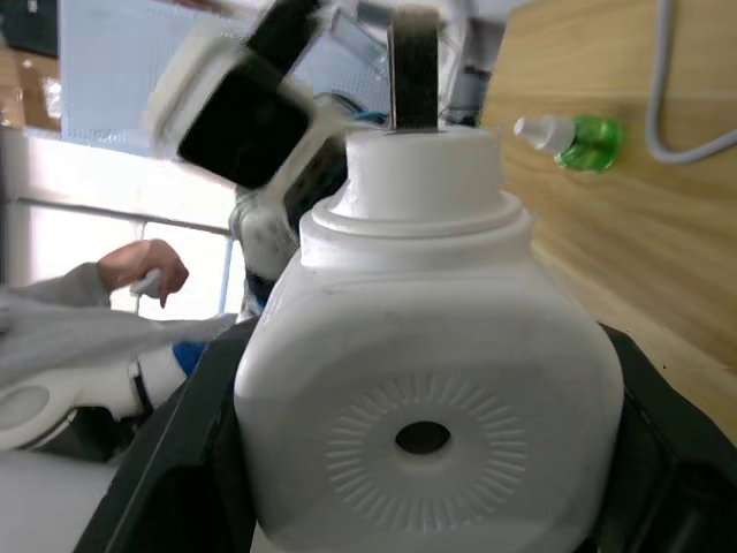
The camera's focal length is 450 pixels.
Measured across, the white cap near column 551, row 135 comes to 2.5 centimeters.
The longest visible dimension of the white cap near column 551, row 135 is 4.6 centimeters.
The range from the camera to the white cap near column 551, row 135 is 34.4 centimeters.
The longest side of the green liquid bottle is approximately 7.4 centimeters.
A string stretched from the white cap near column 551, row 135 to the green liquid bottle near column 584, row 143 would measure 2.8 centimeters.
